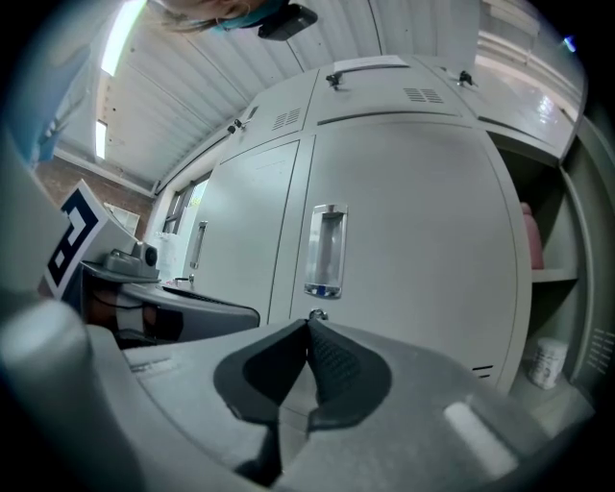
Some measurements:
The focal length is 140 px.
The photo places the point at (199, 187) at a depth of 222.1 centimetres.
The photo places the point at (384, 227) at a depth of 14.2 centimetres.
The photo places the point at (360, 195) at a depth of 16.1 centimetres.
